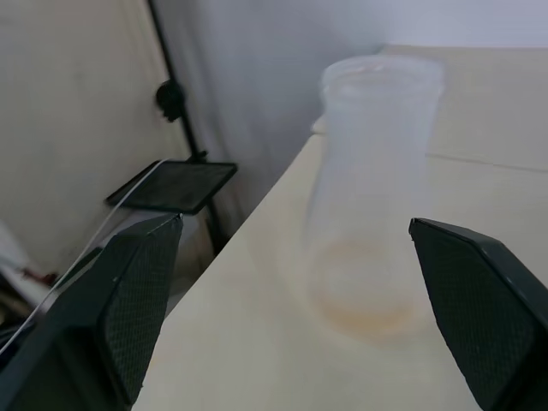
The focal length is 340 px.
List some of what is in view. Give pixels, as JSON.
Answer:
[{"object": "black stand", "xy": [176, 104]}]

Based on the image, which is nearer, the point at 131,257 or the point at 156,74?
the point at 131,257

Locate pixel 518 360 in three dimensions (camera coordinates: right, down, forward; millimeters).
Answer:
(43, 27, 59)

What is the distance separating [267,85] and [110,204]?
19.29 inches

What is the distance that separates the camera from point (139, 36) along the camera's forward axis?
791 mm

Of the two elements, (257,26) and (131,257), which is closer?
(131,257)

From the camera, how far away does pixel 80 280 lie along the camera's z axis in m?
0.063

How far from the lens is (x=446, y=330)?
3.30 inches

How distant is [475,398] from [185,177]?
778mm

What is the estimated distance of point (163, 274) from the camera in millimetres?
83

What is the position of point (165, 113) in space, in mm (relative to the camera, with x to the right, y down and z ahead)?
(-275, -238, 861)

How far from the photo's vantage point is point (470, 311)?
0.072m

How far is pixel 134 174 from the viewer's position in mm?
841

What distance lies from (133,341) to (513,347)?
7.1cm

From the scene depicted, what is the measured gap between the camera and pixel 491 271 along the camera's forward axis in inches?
2.61

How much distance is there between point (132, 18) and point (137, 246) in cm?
88.3

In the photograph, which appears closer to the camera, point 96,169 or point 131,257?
point 131,257

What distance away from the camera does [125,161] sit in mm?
815
